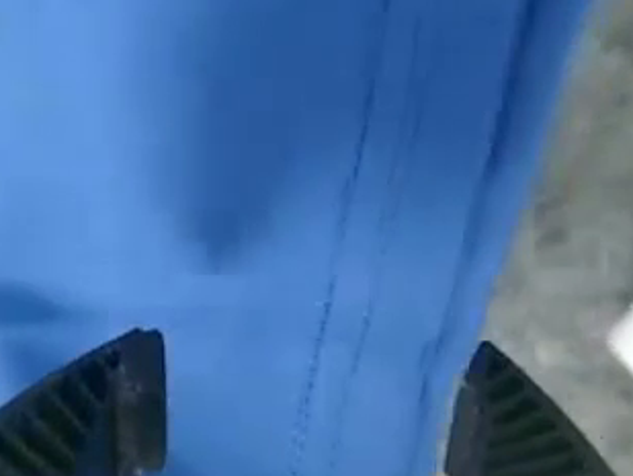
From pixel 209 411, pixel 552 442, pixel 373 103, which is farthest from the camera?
pixel 209 411

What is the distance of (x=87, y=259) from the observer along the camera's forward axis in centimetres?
13.8

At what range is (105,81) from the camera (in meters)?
0.126

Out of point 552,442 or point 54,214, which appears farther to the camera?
point 54,214

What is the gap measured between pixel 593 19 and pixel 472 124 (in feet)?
0.068

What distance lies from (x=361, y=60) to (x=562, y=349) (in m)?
0.058

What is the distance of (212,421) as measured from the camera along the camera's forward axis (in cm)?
15.4

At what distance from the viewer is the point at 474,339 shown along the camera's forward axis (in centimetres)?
14.7

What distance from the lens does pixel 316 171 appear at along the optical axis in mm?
134

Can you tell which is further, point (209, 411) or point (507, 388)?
point (209, 411)

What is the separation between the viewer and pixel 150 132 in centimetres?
13.0

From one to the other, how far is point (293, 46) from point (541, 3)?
0.109 feet

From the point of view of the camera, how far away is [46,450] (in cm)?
10.2

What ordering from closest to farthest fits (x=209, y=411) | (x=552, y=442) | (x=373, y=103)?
1. (x=552, y=442)
2. (x=373, y=103)
3. (x=209, y=411)

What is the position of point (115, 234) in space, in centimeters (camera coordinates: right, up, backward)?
(-3.0, 0.0, -13.7)

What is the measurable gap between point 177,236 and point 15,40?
3.7cm

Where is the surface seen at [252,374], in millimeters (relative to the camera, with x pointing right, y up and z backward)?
(-10, -22, -150)

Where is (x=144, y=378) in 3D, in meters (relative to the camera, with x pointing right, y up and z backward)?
(-0.022, -0.018, -0.119)

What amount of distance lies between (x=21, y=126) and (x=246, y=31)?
0.035 metres

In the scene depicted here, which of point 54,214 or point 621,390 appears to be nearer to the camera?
point 54,214

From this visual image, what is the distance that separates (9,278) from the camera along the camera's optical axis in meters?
0.136

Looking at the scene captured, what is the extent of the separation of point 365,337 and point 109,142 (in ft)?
0.165

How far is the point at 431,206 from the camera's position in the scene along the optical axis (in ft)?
0.449
